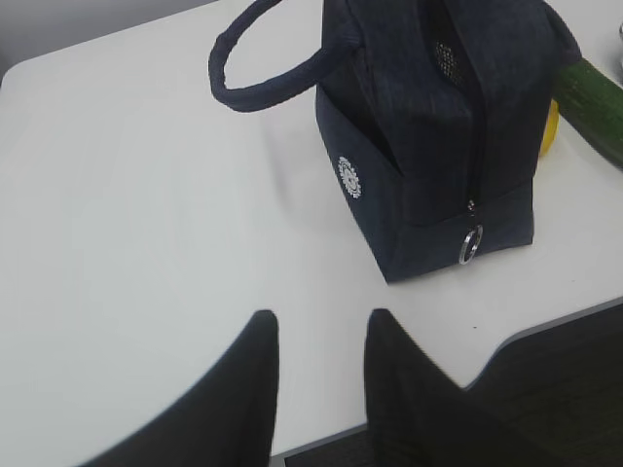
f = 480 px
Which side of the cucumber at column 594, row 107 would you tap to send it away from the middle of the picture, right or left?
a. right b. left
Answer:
b
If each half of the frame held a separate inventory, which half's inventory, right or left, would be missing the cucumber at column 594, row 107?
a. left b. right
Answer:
a
